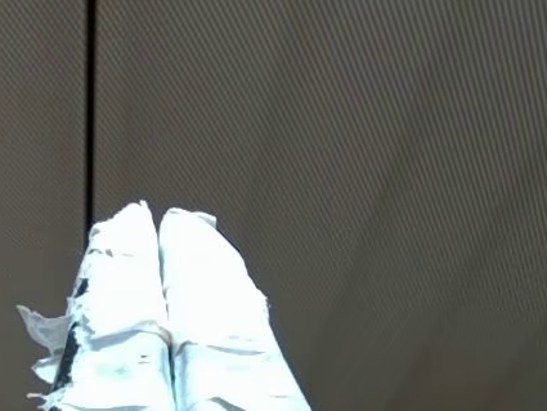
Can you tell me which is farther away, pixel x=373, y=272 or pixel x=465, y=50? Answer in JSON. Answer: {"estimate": "pixel x=373, y=272"}
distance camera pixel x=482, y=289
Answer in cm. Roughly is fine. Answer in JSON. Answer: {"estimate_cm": 36}
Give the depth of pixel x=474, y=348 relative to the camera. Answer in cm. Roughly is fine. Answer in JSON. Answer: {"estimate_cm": 39}
